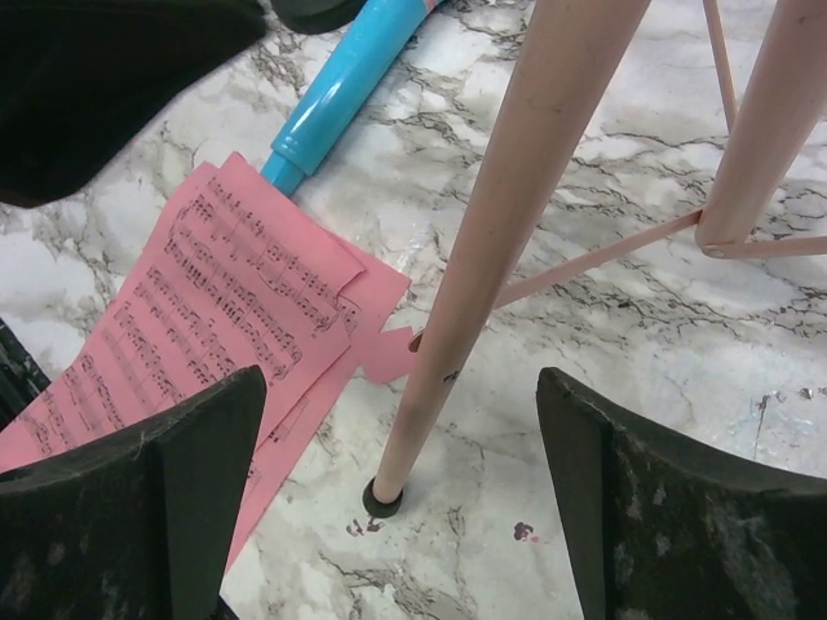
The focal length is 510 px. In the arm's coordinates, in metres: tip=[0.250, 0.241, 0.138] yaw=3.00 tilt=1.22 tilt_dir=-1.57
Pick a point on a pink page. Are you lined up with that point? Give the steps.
Pink page: pixel (234, 280)
Going straight down, the gripper lands at: (495, 422)
Gap right in the image ≈ -0.168 m
Gap up in the image ≈ 0.100 m
Image right, in the arm's axes = (cos(yaw), sin(yaw)) = (cos(3.00), sin(3.00)) = (-0.990, 0.141)
Image up, in the arm's axes = (-sin(yaw), cos(yaw)) = (-0.141, -0.990)
Move = gap right × image right + gap up × image up = -0.168 × (-0.990, 0.141) + 0.100 × (-0.141, -0.990) = (0.152, -0.123) m
New position = tip + move = (0.250, 0.241) + (0.152, -0.123) = (0.402, 0.118) m
Length of the move = √(0.152² + (-0.123)²) = 0.196 m
Lined up (within 0.02 m)? 0.196 ≥ 0.02, so no
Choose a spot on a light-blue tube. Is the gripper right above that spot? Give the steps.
Light-blue tube: pixel (383, 26)
Going straight down, the gripper lands at: (495, 422)
Gap right in the image ≈ -0.047 m
Gap up in the image ≈ 0.242 m
Image right, in the arm's axes = (cos(yaw), sin(yaw)) = (cos(3.00), sin(3.00)) = (-0.990, 0.141)
Image up, in the arm's axes = (-sin(yaw), cos(yaw)) = (-0.141, -0.990)
Move = gap right × image right + gap up × image up = -0.047 × (-0.990, 0.141) + 0.242 × (-0.141, -0.990) = (0.012, -0.246) m
New position = tip + move = (0.250, 0.241) + (0.012, -0.246) = (0.262, -0.005) m
Length of the move = √(0.012² + (-0.246)²) = 0.246 m
Lined up (within 0.02 m)? 0.246 ≥ 0.02, so no
